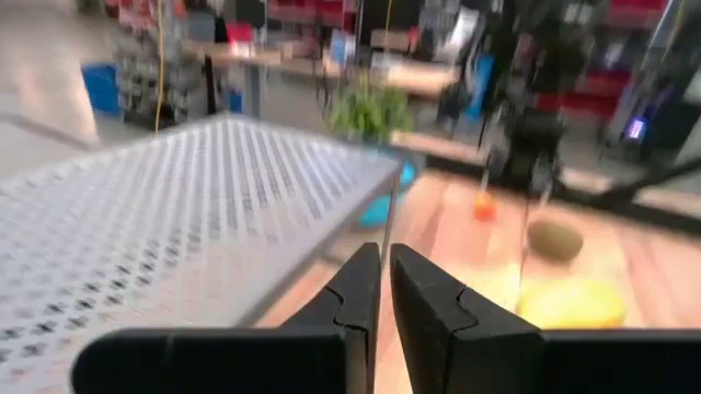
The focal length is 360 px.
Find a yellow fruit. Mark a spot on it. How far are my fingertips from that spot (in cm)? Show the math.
Where the fingertips would meet: at (386, 262), depth ≈ 11.0 cm
Yellow fruit: at (577, 302), depth ≈ 35.7 cm
Forward = object depth - fingertip depth = 35.7 - 11.0 = 24.7 cm
Right of the fingertips ≈ 21.8 cm
Down from the fingertips ≈ 8.4 cm
Distance = √(forward² + right² + down²) = √(24.7² + 21.8² + 8.4²) = 34.0 cm
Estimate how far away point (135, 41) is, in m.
2.840
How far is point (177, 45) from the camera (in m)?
2.589
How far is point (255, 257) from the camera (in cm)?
20.9
